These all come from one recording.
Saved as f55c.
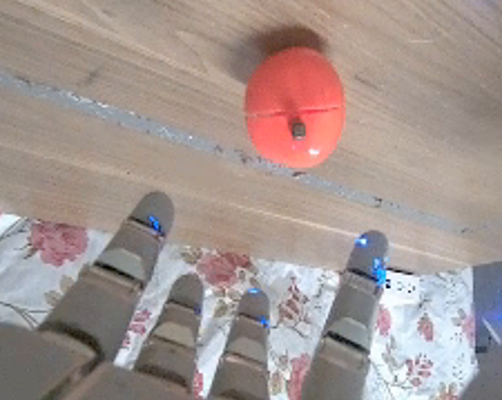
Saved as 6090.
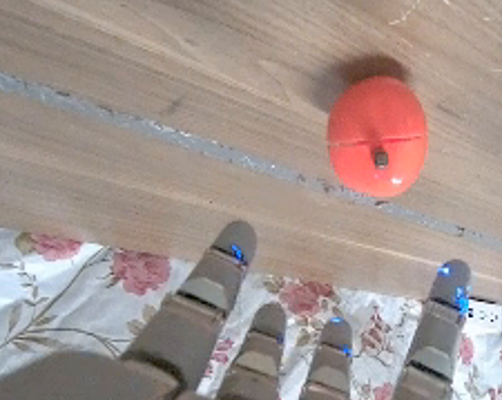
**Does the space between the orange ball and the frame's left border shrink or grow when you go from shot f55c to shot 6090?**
Grow

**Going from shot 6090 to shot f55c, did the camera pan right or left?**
Right

